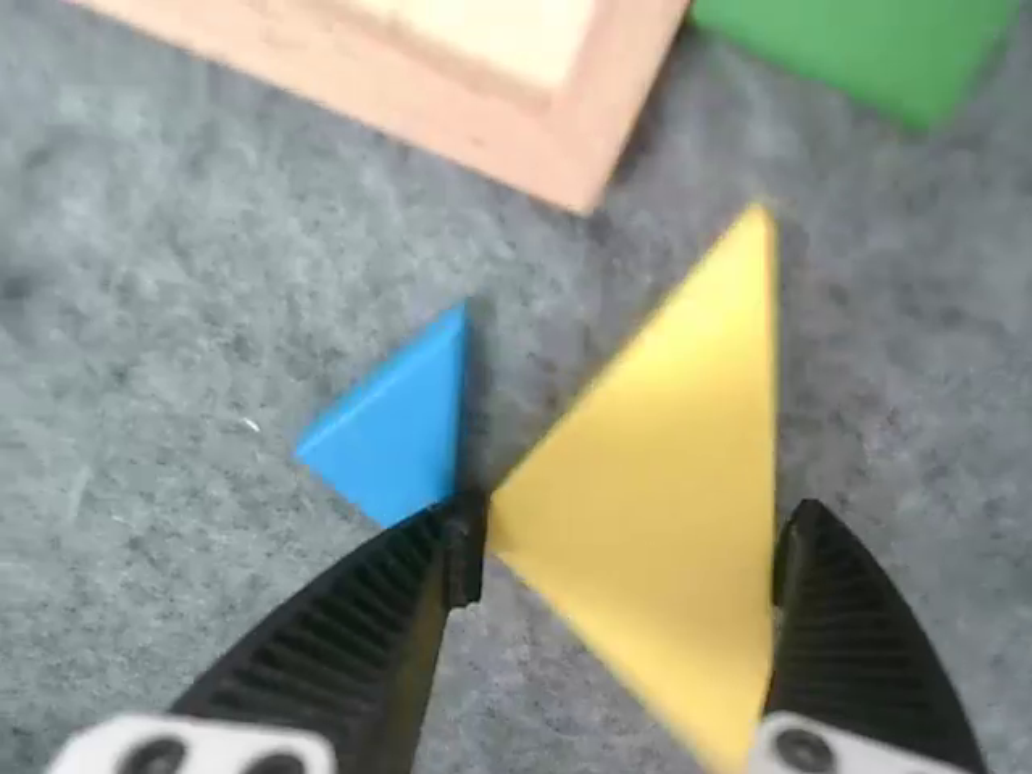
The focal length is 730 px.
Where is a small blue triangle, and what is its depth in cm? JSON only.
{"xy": [381, 447], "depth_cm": 11.0}
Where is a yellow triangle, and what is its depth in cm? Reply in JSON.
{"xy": [636, 516], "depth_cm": 11.1}
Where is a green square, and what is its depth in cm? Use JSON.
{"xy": [908, 57], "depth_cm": 8.2}
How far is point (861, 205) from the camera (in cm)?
9.7
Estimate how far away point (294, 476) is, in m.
0.12
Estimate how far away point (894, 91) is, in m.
0.08
